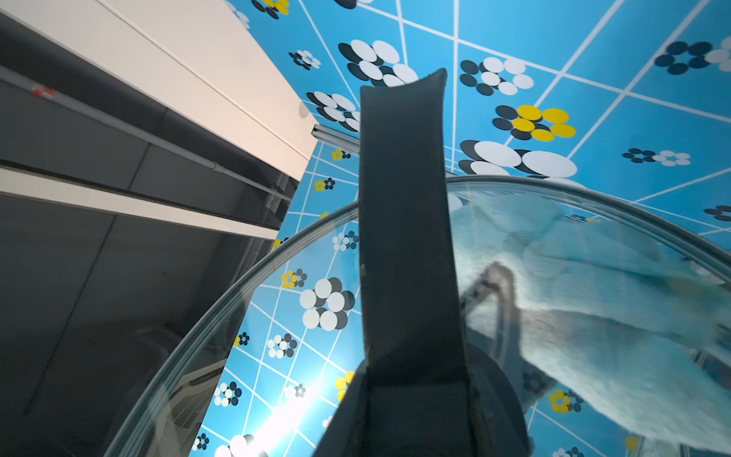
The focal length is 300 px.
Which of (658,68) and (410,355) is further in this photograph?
(658,68)

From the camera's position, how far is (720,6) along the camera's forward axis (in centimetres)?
17.5

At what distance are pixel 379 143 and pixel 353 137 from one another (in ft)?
2.633

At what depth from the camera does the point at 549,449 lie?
0.628 m

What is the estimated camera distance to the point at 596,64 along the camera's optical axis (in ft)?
0.877

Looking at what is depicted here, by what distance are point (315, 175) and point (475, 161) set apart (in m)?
0.482

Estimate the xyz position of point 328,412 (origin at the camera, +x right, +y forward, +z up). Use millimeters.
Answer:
(-85, 786, -432)

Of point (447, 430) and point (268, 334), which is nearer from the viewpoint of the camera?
point (447, 430)

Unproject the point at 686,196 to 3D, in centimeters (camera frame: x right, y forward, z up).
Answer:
(47.1, 37.8, 4.4)

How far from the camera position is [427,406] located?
0.081 m

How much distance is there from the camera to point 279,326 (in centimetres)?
86.5

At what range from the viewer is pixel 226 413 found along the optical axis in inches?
33.90

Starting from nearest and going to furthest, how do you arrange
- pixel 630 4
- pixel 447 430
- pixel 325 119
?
pixel 447 430 < pixel 630 4 < pixel 325 119

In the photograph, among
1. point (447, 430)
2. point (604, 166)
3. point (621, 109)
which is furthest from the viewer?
point (604, 166)

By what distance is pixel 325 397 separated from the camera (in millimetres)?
795

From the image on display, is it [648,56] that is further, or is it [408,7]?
[408,7]

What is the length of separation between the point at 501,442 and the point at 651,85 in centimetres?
36.2

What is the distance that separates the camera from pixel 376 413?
0.083 m

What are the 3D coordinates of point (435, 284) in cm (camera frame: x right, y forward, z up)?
(2.2, 9.0, -1.6)

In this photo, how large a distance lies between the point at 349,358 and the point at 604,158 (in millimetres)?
690

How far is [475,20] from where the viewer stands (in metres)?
0.298

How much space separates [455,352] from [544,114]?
0.406 meters

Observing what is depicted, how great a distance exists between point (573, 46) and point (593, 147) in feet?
0.597
